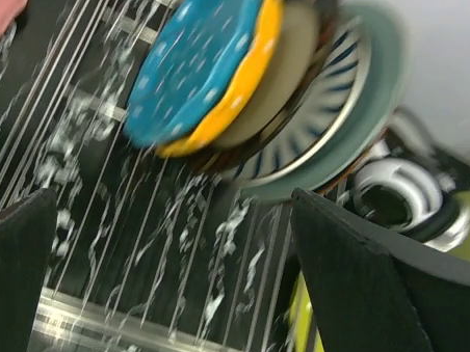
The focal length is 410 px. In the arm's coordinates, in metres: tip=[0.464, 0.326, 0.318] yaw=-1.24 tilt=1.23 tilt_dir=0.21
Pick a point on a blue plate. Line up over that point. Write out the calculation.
Blue plate: pixel (201, 46)
Spot straight below the gripper: (82, 256)
Gap right in the picture ≈ 0.081 m
Gap up in the picture ≈ 0.183 m
Picture right, in the arm's axes = (cos(yaw), sin(yaw)) = (cos(-1.24), sin(-1.24)) = (0.325, -0.946)
Picture up, in the arm's axes = (-sin(yaw), cos(yaw)) = (0.946, 0.325)
Move = gap right · picture right + gap up · picture up = 0.081 · (0.325, -0.946) + 0.183 · (0.946, 0.325) = (0.199, -0.017) m
Goal = tip + move = (0.464, 0.326) + (0.199, -0.017) = (0.663, 0.309) m
Length of the move = √(0.199² + (-0.017)²) = 0.200 m
Already lined up (within 0.02 m)? 0.200 ≥ 0.02, so no
